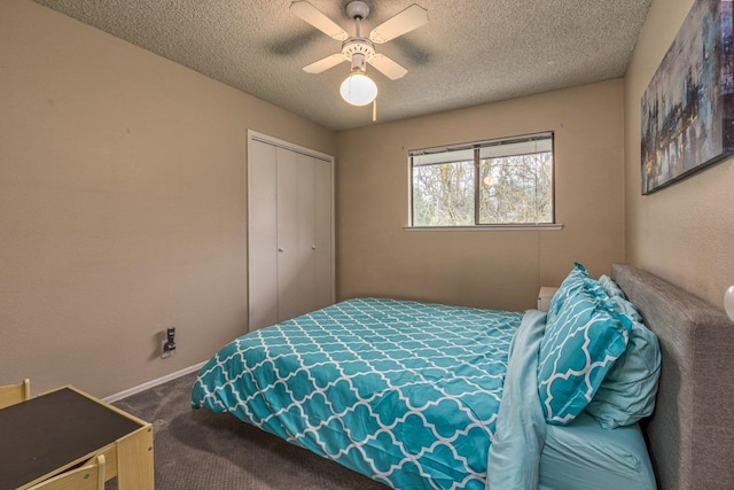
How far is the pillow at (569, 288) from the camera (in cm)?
189.2
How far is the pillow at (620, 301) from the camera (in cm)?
150.0
